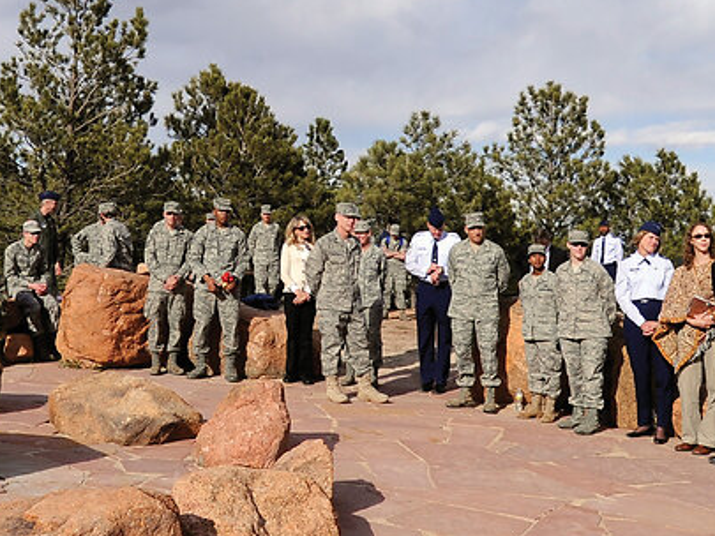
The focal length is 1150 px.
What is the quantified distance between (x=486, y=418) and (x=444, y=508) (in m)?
3.31

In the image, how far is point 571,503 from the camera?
717 centimetres

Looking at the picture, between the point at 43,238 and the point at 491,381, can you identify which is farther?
the point at 43,238

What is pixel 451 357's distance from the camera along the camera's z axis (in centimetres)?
1168

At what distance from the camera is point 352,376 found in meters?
11.3

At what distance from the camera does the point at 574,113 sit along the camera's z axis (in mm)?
24975

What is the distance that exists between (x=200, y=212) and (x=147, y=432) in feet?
55.1

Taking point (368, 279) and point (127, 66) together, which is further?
point (127, 66)

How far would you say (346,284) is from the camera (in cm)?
1105

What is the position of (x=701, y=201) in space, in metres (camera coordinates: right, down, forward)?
(6.13, -1.26, 22.07)

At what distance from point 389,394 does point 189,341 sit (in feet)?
7.17

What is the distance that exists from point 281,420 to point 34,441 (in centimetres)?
203

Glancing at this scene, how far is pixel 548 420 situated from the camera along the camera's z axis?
33.2 ft

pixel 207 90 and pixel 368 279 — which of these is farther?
pixel 207 90

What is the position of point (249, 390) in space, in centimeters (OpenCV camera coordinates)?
(-72, 80, 771)

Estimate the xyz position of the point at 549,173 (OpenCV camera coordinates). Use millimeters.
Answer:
(3981, -2036, 25189)

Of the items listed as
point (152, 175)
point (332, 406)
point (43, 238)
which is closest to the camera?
point (332, 406)

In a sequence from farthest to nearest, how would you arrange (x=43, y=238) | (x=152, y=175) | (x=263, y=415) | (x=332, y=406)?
(x=152, y=175)
(x=43, y=238)
(x=332, y=406)
(x=263, y=415)

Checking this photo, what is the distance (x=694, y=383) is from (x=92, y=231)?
23.0 ft

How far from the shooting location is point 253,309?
12607 millimetres

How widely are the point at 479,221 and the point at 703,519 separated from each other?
3.96 metres

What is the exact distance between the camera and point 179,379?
1166cm

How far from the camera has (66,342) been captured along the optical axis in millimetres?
12204
